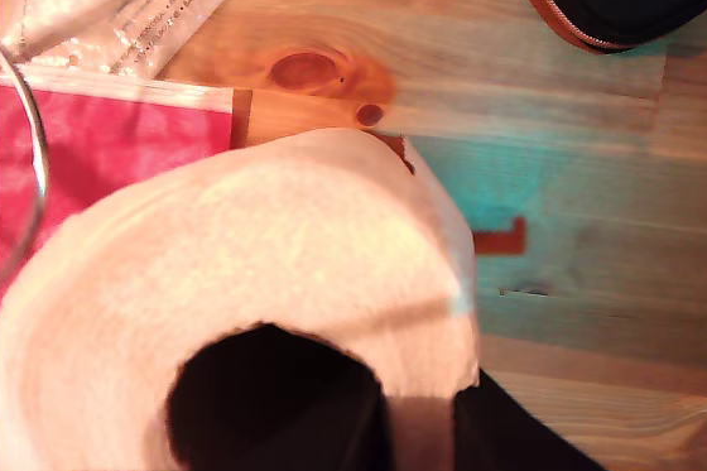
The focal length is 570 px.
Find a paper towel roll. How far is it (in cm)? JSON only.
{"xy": [311, 234], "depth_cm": 9.4}
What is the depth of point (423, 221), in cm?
9.7
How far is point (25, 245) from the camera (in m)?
0.321
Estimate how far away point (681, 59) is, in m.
0.298
